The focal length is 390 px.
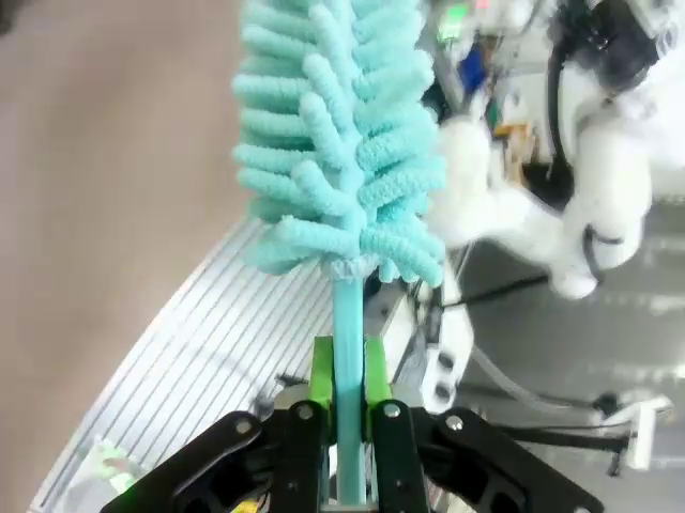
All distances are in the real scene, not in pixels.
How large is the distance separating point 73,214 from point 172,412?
41.1cm

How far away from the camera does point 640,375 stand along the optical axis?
207.1 cm

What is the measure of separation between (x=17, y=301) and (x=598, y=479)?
2700 mm

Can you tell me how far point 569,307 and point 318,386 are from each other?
127.19 inches

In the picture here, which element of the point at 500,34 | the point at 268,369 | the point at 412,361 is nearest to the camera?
the point at 268,369

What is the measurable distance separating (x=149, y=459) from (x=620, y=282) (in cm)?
332.1

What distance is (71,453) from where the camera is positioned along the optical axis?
1.530ft

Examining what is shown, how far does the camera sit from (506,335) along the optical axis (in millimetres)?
2922

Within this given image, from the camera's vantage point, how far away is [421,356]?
3.602 feet

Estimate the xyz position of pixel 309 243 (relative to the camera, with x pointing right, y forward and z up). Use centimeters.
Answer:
(-1.0, 11.2, 0.6)

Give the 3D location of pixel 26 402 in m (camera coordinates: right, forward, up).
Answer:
(-0.368, 0.322, -0.163)

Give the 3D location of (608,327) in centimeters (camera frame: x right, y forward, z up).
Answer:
(201.9, 245.7, -49.7)

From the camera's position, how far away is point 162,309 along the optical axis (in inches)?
18.80

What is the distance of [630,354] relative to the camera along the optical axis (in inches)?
87.32

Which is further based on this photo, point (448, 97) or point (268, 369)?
point (448, 97)

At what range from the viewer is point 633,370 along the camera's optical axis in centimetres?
212.9

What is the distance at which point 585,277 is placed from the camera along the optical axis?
2.254ft

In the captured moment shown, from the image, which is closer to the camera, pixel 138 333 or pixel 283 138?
pixel 283 138

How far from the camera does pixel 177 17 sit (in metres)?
0.45

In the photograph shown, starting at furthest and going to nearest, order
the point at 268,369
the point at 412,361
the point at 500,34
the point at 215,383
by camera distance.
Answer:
the point at 500,34, the point at 412,361, the point at 268,369, the point at 215,383

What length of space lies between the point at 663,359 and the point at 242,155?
10.080ft

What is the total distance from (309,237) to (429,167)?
0.05m

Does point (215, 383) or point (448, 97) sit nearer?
point (215, 383)
